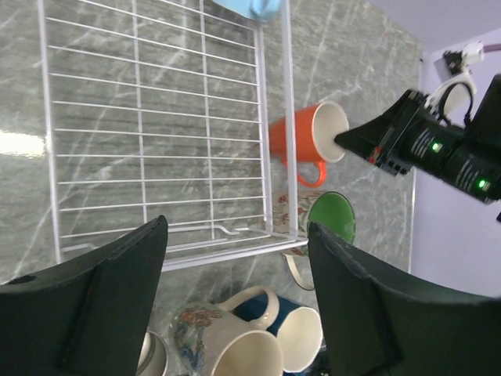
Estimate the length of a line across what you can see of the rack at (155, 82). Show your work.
Physical size ≈ 28.5 cm
Edge pixels: (46, 139), (268, 123)
Size in pixels = √((268 − 46)² + (139 − 123)²) = 223 px
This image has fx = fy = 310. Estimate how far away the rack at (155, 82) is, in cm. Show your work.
Distance = focal length × physical size / size in pixels = 310 × 28.5 / 223 = 39.6 cm
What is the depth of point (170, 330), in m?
0.407
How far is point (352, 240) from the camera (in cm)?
45.2
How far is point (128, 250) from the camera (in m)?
0.104
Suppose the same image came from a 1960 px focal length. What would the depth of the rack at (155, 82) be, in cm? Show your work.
Distance = focal length × physical size / size in pixels = 1960 × 28.5 / 223 = 250.5 cm
